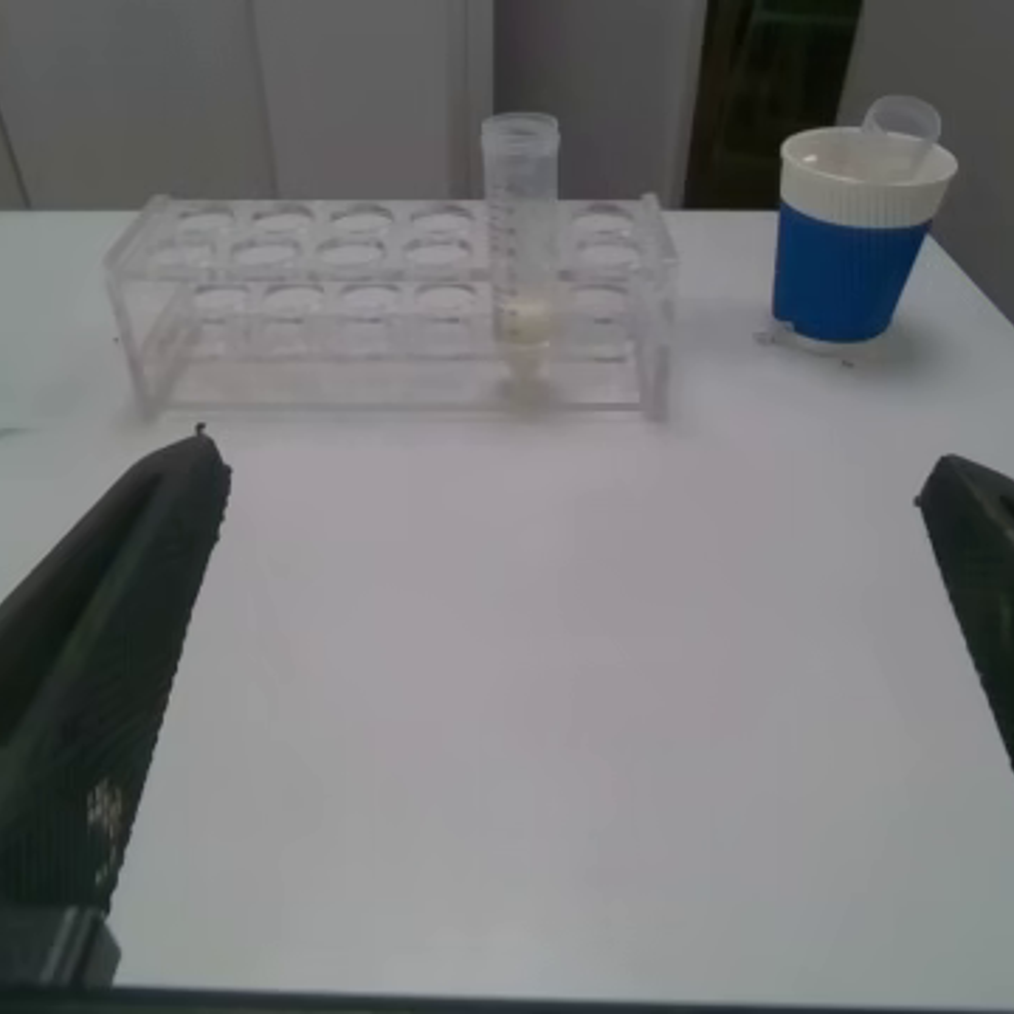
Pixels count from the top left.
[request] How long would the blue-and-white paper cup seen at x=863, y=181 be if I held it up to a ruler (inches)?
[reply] 3.9 inches
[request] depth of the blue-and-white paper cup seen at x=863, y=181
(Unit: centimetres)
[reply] 39.5 centimetres
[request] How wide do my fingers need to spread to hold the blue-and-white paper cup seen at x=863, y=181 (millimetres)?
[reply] 64 millimetres
